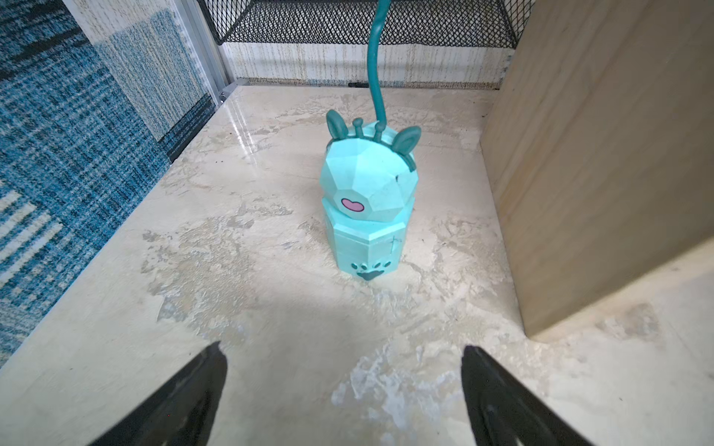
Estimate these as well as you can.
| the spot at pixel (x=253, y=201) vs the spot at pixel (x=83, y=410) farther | spot at pixel (x=253, y=201) |
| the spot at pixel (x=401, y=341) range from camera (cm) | 16.2 |
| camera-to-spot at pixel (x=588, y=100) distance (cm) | 12.9 |
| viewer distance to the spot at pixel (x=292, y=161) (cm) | 28.4 |
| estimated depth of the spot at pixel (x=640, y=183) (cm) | 9.8 |
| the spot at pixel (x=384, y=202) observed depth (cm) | 13.6 |
